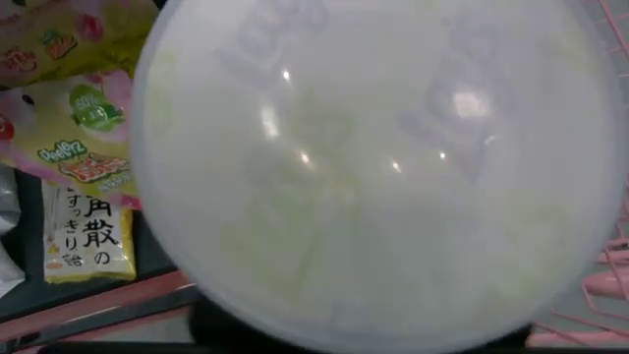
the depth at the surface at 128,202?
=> 32.9 centimeters.
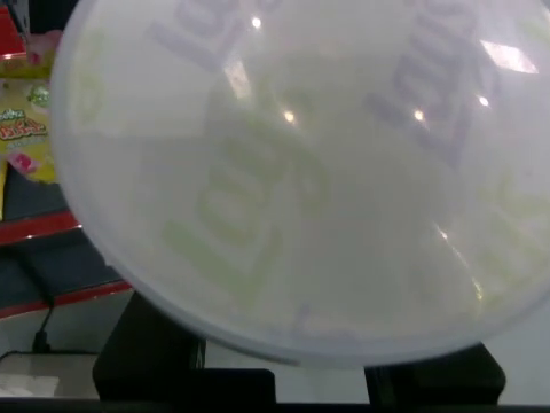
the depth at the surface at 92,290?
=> 98.2 centimeters.
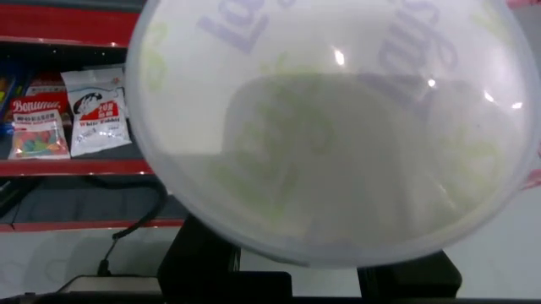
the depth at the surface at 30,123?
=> 66.0 centimeters.
